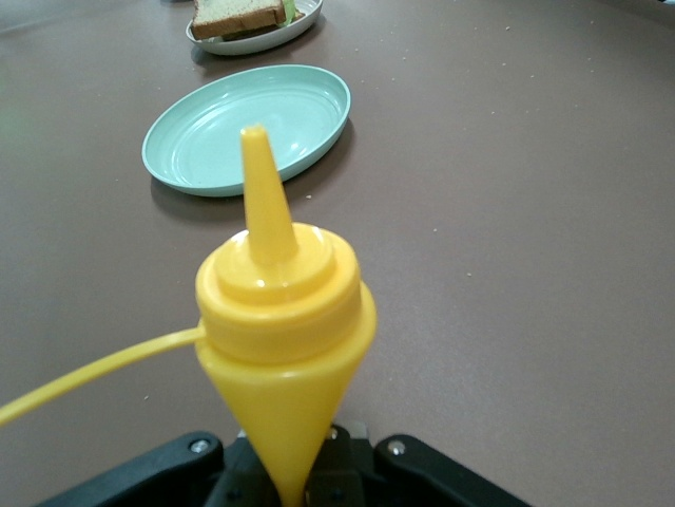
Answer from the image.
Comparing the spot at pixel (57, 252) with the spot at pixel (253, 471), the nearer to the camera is the spot at pixel (253, 471).
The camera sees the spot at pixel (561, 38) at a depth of 424 mm.
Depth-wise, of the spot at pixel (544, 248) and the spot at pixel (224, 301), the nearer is the spot at pixel (224, 301).
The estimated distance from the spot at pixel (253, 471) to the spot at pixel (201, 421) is 142 mm.
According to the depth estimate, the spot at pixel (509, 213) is 279 mm from the camera.
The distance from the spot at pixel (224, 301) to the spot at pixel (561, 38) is 483 mm.
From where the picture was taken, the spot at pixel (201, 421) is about 221 mm away.
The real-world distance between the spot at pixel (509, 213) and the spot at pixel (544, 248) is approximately 36 mm.
